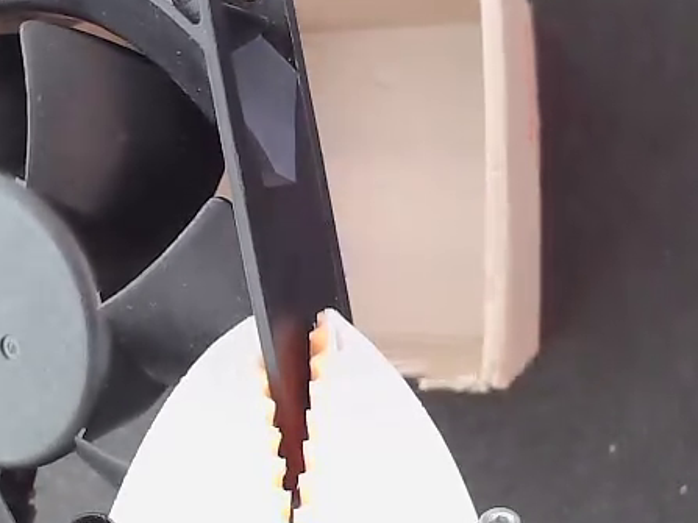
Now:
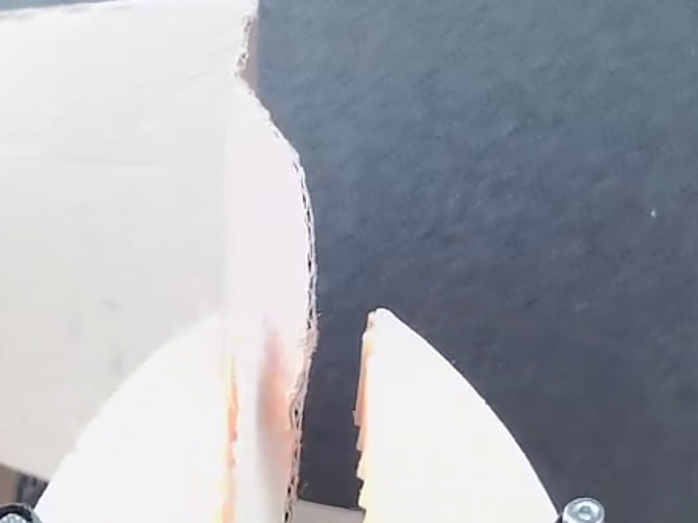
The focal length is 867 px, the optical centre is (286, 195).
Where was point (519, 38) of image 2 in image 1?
out of view
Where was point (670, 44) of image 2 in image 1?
out of view
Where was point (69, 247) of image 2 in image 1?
out of view
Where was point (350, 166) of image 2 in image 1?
out of view
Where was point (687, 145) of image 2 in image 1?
out of view
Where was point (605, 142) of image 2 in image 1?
out of view
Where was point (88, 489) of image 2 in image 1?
on the gripper
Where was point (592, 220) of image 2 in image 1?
out of view
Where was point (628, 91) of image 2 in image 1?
out of view
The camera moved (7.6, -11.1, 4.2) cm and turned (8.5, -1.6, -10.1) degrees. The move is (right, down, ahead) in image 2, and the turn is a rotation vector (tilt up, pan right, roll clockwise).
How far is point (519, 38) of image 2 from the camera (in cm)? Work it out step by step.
In image 1: out of view, so can't triangulate
Estimated depth ~ 29.5 cm
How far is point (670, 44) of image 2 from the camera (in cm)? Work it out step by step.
In image 1: out of view, so can't triangulate
Estimated depth ~ 27.2 cm
